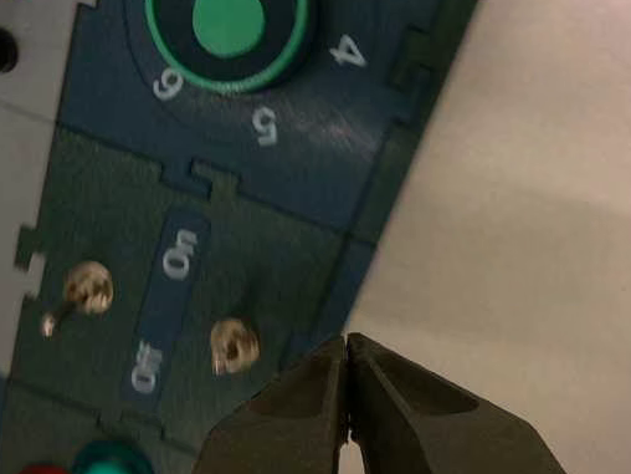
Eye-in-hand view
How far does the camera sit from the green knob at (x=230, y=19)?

About 13.4 cm

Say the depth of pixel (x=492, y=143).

About 15.5 cm

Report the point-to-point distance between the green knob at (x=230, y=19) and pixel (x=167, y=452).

About 15.2 cm

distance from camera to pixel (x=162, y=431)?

About 19.2 cm

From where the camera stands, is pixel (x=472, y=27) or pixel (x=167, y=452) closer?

Pixel (x=472, y=27)

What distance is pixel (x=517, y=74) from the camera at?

About 15.0 cm

